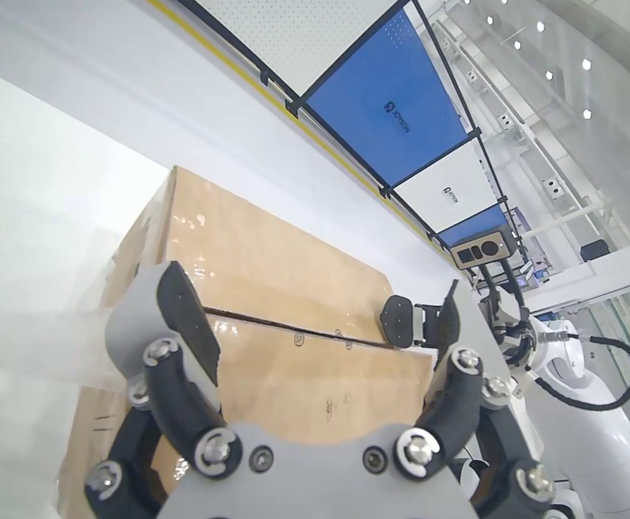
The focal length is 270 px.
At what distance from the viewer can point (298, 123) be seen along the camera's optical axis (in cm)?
236.3

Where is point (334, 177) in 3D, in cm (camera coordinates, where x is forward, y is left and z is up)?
(248.1, -17.8, 74.7)

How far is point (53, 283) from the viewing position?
0.812ft

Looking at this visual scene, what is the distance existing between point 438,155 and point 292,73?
1742mm

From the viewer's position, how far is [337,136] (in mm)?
2625

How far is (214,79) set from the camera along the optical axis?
1.707 meters

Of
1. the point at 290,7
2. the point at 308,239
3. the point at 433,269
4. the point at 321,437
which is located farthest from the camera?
the point at 433,269

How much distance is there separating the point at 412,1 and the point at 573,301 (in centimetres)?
707.6

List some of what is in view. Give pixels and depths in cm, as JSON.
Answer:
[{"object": "box", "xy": [302, 384], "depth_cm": 19.9}]

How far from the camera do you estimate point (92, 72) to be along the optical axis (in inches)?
42.87

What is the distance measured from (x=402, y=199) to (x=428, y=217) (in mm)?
650

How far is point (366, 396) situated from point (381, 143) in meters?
2.891

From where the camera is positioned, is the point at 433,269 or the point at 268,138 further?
the point at 433,269

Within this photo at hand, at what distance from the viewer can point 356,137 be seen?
2.662 metres

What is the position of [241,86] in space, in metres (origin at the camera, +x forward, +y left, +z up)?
(1.924, 0.523, 1.232)

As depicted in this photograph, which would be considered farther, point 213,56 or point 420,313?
point 213,56

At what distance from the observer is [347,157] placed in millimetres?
2881

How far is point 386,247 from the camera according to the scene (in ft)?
9.020
